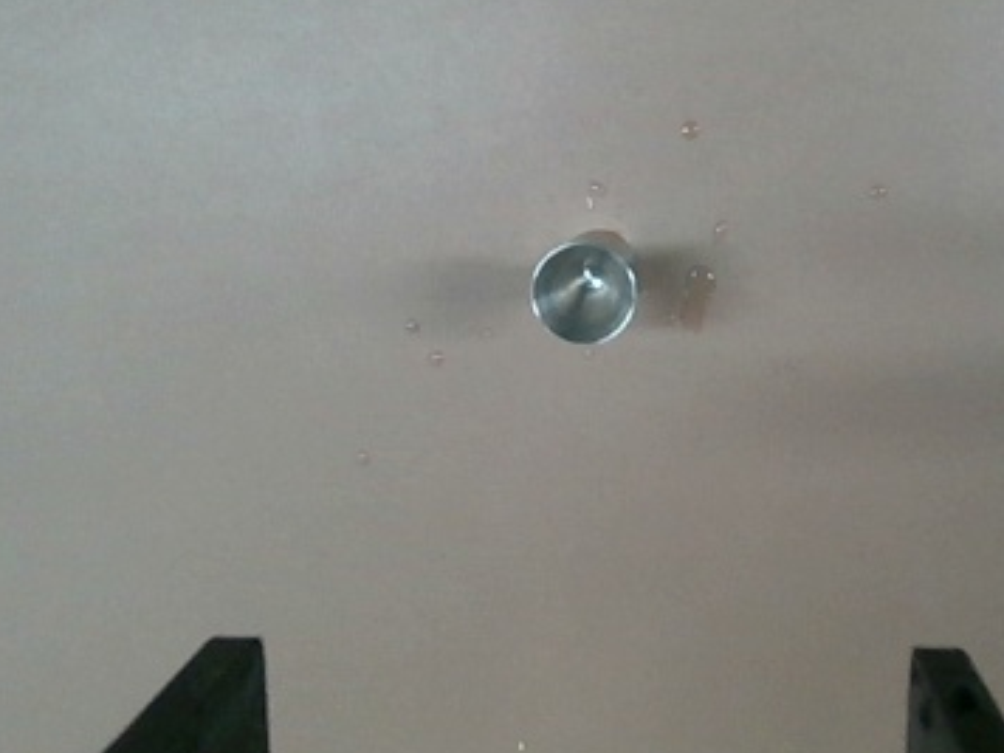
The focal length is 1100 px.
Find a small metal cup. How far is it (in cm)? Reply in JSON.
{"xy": [582, 289], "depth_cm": 61.4}
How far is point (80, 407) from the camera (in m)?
0.64
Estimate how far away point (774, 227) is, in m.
0.62
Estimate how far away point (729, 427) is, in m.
0.63
